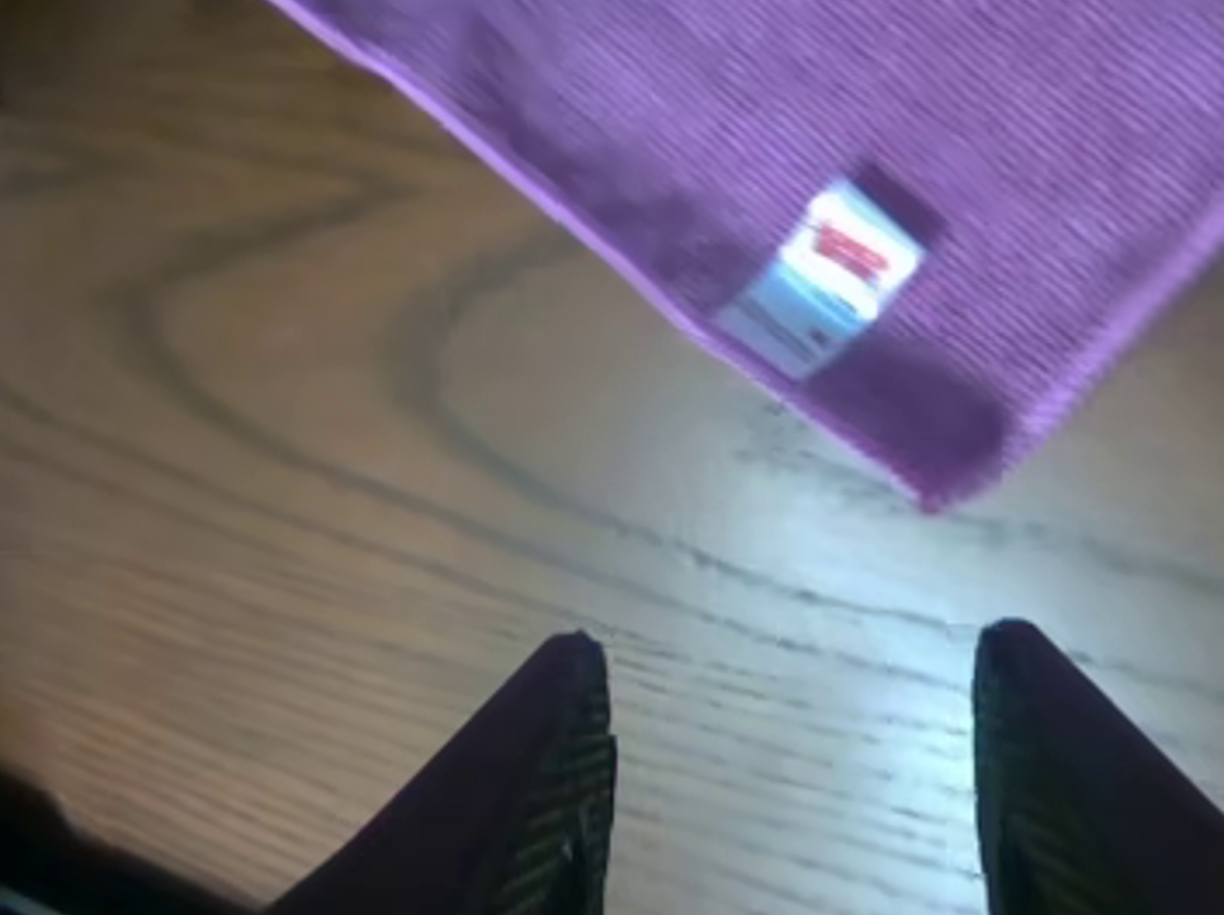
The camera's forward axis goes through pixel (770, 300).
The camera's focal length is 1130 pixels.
Question: so where's the tag relative to the camera? x, y, z please, in cm, axes x right, y down, z forward.
Answer: (1.4, -0.6, 20.9)

